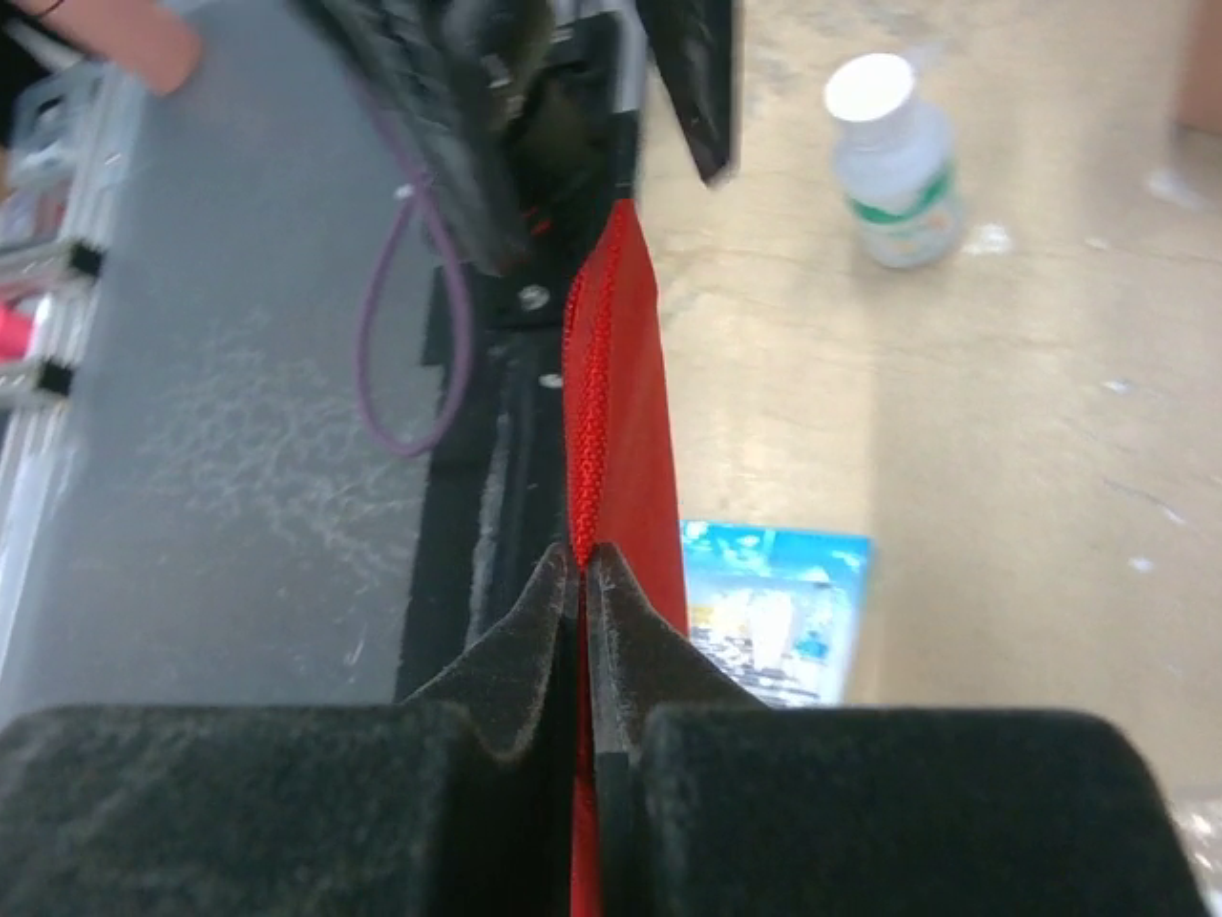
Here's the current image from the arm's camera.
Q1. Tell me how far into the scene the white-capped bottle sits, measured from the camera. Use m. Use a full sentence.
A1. The scene depth at the white-capped bottle is 0.312 metres.

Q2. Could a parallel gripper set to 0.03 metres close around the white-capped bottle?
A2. No.

